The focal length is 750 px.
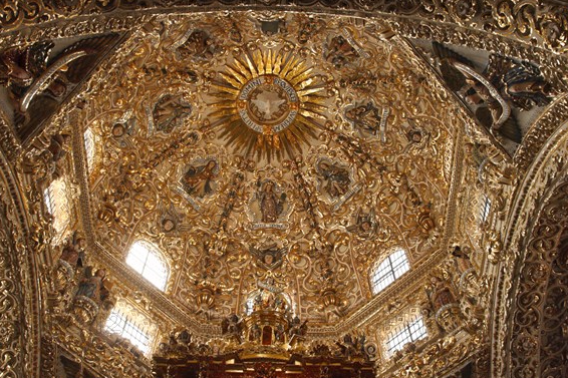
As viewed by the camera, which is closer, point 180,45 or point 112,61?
point 112,61

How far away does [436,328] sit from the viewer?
707 inches

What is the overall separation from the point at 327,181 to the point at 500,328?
8.25m

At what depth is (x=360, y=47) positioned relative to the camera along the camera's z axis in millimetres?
20323

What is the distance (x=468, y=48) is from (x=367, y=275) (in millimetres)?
8615

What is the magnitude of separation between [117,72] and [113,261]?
4.91 metres

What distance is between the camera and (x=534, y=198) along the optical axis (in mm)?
15171

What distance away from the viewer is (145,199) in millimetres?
21588

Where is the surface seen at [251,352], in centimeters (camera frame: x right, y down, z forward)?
(-74, 370, 1685)

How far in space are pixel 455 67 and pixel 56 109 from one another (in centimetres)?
842

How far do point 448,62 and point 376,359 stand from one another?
769 cm

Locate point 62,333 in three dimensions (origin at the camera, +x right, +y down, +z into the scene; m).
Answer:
(-4.86, 3.17, 16.36)

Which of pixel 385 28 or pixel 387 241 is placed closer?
pixel 385 28

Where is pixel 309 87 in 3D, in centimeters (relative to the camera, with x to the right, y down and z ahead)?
(76, -302, 2224)

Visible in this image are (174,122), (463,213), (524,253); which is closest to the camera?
(524,253)

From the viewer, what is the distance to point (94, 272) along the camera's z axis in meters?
18.8

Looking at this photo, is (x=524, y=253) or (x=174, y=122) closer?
(x=524, y=253)

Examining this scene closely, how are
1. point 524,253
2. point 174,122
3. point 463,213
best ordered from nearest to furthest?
1. point 524,253
2. point 463,213
3. point 174,122

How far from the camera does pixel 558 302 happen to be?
615 inches

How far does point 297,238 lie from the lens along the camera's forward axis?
22.6 m

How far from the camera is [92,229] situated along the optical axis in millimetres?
19507

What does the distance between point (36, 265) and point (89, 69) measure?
4.33 meters

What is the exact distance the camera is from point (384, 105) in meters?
21.2
